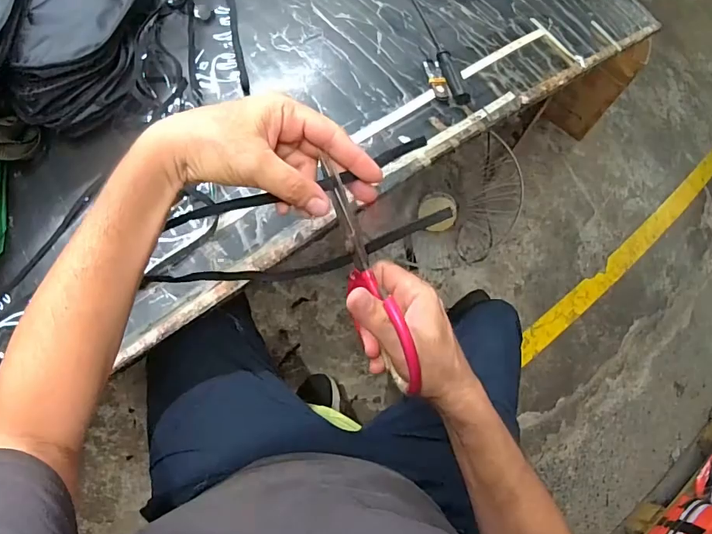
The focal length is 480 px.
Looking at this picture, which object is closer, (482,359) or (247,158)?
(247,158)

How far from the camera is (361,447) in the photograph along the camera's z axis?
0.54 metres

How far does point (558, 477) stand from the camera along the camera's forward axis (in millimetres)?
1215

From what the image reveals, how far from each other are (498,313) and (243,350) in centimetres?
40.5

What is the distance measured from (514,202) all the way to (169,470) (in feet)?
4.08

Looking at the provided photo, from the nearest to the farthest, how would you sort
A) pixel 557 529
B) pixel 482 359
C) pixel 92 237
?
pixel 92 237 < pixel 557 529 < pixel 482 359

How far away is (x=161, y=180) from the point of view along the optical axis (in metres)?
0.32

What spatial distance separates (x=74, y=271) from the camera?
29.1cm

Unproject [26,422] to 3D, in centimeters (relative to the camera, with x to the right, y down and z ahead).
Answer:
(-22.7, 10.4, 26.0)

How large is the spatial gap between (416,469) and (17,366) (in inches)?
16.92

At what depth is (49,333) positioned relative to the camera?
27.7cm

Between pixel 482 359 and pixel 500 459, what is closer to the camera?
pixel 500 459

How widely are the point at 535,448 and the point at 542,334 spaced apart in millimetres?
329

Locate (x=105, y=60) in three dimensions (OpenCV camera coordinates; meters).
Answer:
(-0.289, -0.266, 0.486)

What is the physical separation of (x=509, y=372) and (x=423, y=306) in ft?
1.13

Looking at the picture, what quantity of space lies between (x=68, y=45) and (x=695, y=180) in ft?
7.16

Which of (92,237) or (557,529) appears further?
(557,529)

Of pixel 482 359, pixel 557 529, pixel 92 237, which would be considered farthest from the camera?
pixel 482 359

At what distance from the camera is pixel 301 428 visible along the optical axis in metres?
0.55

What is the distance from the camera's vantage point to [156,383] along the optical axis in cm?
54.9

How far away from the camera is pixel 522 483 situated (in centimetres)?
36.9

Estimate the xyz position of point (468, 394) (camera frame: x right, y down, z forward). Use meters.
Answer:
(0.094, 0.101, 0.373)

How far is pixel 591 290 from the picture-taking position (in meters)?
1.41
